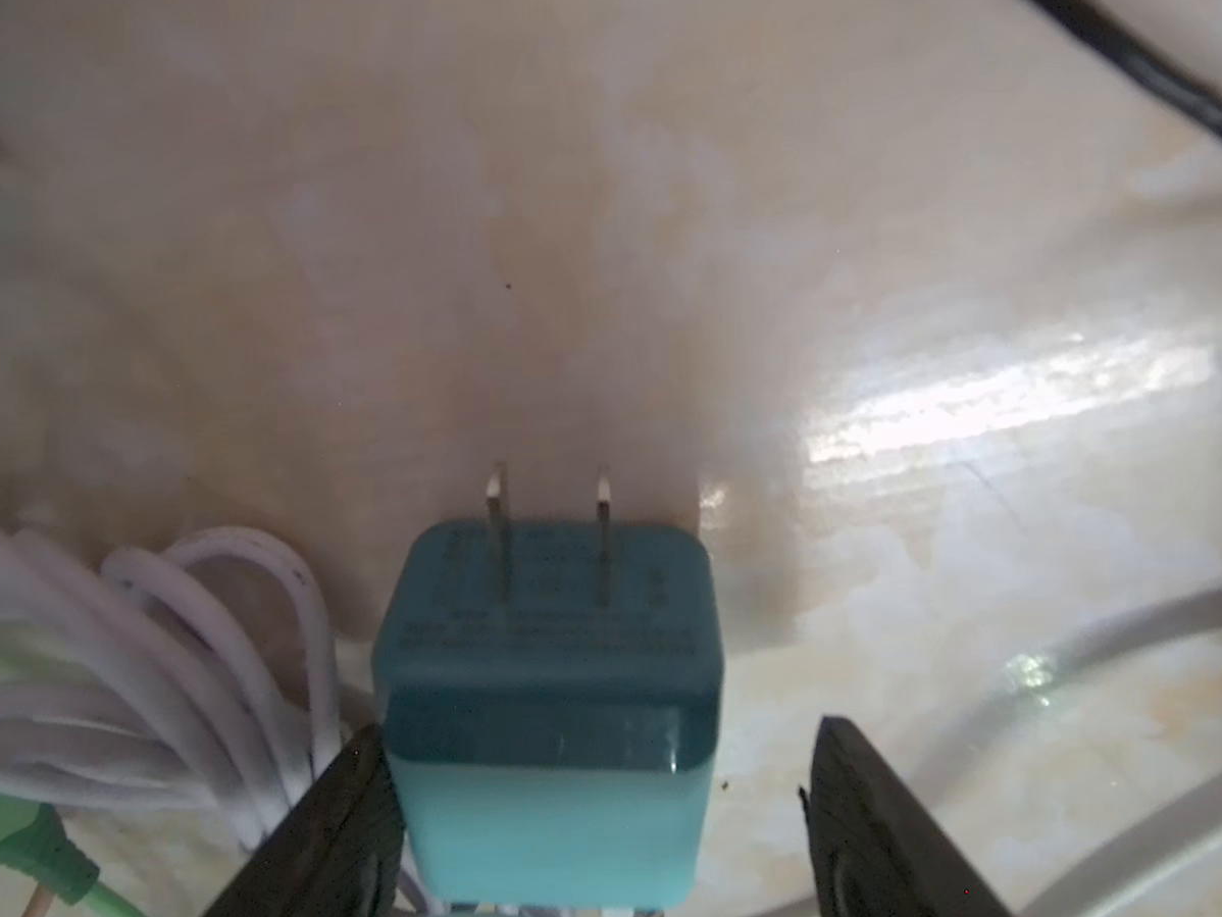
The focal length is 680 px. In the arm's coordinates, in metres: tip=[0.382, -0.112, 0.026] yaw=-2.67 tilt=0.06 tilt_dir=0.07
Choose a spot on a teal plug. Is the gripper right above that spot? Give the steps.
Teal plug: pixel (550, 644)
Spot straight below the gripper: (592, 770)
Error right in the picture ≈ -0.004 m
Error up in the picture ≈ 0.027 m
Picture right, in the arm's axes = (cos(yaw), sin(yaw)) = (cos(-2.67), sin(-2.67)) = (-0.891, -0.454)
Picture up, in the arm's axes = (-sin(yaw), cos(yaw)) = (0.454, -0.891)
Move = error right × picture right + error up × picture up = -0.004 × (-0.891, -0.454) + 0.027 × (0.454, -0.891) = (0.016, -0.022) m
Target = tip + move = (0.382, -0.112) + (0.016, -0.022) = (0.398, -0.134) m
Distance to move = √(0.016² + (-0.022)²) = 0.027 m
Lined up (within 0.02 m)? 0.027 ≥ 0.02, so no
